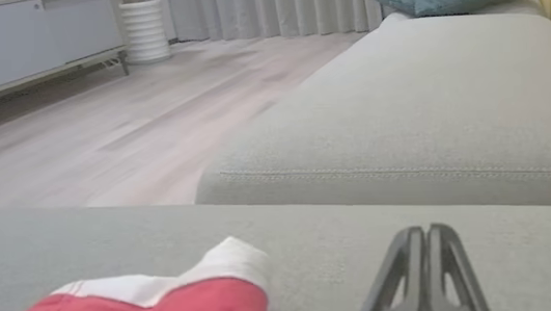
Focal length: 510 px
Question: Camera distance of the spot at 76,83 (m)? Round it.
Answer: Approximately 3.43 m.

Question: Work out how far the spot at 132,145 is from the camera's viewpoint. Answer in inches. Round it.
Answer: It's 80 in away.

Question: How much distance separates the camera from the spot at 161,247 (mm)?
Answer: Roughly 424 mm.

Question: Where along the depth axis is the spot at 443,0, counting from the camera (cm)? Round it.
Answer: The spot at 443,0 sits about 153 cm away.

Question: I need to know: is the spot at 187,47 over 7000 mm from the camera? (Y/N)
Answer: N

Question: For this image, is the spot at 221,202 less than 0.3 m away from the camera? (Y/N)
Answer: N

